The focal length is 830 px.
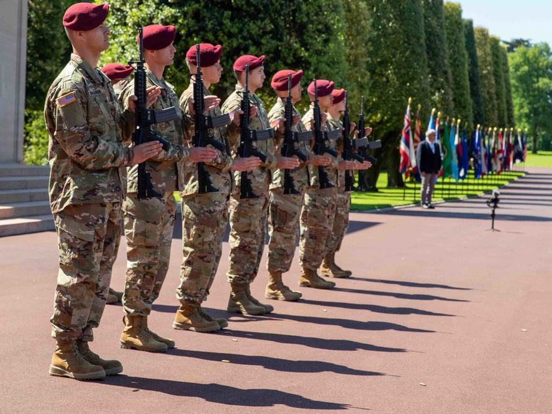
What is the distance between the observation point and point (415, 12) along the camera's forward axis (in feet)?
108

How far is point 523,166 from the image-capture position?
70.1 metres

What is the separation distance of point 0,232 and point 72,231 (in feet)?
26.2

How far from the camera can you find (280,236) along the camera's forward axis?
8.43 metres

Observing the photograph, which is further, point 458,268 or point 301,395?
point 458,268

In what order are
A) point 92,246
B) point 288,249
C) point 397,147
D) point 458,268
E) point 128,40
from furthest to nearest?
1. point 397,147
2. point 128,40
3. point 458,268
4. point 288,249
5. point 92,246

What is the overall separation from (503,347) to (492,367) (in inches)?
30.0

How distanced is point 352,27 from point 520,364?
23.3 m

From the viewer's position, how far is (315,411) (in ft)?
15.9

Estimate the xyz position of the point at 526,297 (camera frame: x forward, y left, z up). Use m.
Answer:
(9.39, -2.81, -1.02)

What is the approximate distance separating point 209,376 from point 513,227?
46.1 ft

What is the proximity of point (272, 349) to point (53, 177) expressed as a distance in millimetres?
2225

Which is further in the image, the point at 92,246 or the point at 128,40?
the point at 128,40

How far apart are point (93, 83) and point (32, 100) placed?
24216 millimetres

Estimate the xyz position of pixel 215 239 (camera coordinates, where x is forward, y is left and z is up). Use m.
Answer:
(6.71, 0.49, -0.26)

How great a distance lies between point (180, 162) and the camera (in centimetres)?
616

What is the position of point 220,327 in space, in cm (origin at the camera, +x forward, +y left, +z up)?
(693, 46, -100)

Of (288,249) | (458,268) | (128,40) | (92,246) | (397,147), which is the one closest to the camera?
(92,246)

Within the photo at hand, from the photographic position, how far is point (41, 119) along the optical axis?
27541 mm

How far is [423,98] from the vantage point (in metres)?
32.5

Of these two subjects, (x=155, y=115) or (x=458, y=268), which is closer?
(x=155, y=115)

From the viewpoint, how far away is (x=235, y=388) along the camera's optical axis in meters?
5.23

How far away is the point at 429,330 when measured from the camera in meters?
7.43
